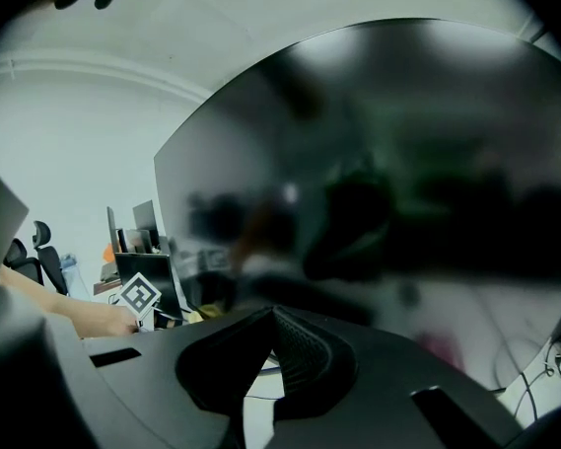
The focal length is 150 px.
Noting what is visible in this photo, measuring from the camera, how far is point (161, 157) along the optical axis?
22.6 cm

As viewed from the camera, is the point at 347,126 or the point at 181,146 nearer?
the point at 347,126

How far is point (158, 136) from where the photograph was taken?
4.951 feet

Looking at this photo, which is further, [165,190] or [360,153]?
[165,190]

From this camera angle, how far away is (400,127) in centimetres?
8.3

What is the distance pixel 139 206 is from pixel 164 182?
1.267 m

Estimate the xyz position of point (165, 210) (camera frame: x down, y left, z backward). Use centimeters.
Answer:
(-3.1, 23.9, -26.4)

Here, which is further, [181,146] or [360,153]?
[181,146]

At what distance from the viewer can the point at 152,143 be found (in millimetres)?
1454

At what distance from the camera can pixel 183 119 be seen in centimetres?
180.0

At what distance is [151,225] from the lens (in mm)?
972

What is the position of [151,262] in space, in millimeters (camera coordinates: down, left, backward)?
(113, 390, -357)

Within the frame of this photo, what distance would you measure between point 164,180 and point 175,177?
0.184 ft

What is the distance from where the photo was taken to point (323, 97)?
9.6 cm

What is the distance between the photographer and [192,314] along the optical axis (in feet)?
0.905

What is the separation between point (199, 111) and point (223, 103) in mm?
45

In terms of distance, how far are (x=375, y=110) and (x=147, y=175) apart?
227.5 cm

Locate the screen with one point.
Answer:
(397,175)
